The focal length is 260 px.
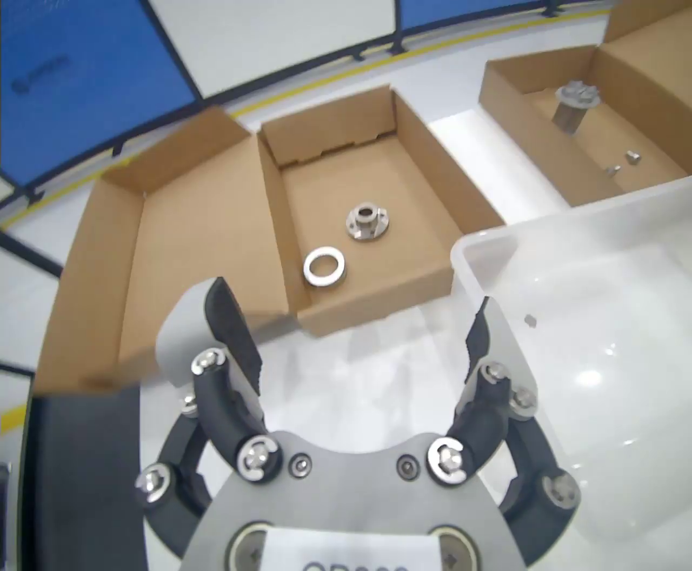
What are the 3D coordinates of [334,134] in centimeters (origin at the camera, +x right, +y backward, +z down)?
(-1.4, -40.6, -24.1)

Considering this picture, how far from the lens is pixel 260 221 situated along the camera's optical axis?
292 millimetres

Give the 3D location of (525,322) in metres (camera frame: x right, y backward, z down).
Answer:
(0.183, -0.254, 0.036)

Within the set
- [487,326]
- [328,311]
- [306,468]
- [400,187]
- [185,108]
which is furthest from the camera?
[185,108]

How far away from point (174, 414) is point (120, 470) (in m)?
0.090

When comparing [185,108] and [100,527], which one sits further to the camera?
[185,108]

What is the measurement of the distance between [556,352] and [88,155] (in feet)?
8.286

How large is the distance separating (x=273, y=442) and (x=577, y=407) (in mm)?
277

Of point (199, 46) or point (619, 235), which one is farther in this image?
point (199, 46)

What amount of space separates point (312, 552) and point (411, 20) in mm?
2602

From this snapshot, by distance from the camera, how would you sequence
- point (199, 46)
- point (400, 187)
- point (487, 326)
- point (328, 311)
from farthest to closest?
1. point (199, 46)
2. point (400, 187)
3. point (328, 311)
4. point (487, 326)

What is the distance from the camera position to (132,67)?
1.353 m

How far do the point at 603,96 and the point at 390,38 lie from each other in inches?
81.71

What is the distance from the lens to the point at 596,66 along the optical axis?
0.375 metres

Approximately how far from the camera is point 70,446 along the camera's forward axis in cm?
28.2

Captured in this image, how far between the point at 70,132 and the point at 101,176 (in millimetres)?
1905

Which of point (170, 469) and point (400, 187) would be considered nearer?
point (170, 469)

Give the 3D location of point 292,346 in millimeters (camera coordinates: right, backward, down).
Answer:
(-55, -284, 66)

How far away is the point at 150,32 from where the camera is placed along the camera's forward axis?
4.154 ft

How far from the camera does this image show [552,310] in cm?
25.5

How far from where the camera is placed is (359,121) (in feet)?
1.316

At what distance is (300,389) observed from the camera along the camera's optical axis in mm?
262

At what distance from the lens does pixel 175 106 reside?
1.612 metres
